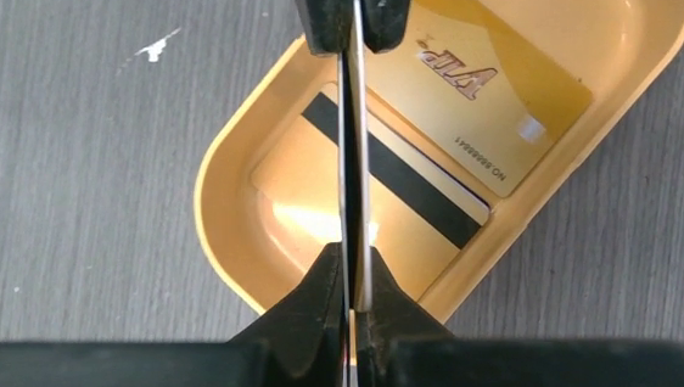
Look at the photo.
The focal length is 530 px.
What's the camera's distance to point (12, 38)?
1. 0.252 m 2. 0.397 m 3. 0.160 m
1. 0.252 m

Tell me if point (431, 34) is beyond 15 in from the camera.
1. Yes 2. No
2. No

